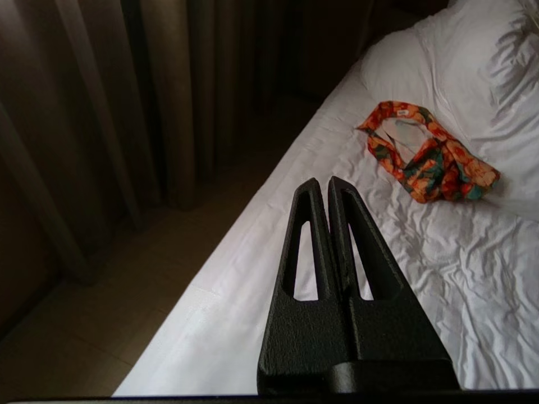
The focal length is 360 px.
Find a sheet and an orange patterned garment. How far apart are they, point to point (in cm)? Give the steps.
Sheet: at (530, 288), depth: about 92.0 cm
Orange patterned garment: at (445, 174), depth: about 104.2 cm
Offset in the image plane: about 34.4 cm
Depth offset = 104.2 - 92.0 = 12.2 cm
Distance = sqrt(offset in the image plane^2 + depth offset^2) = sqrt(34.4^2 + 12.2^2) = 36.5 cm
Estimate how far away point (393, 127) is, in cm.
119.9
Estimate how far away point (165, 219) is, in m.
1.495
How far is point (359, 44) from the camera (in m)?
1.585
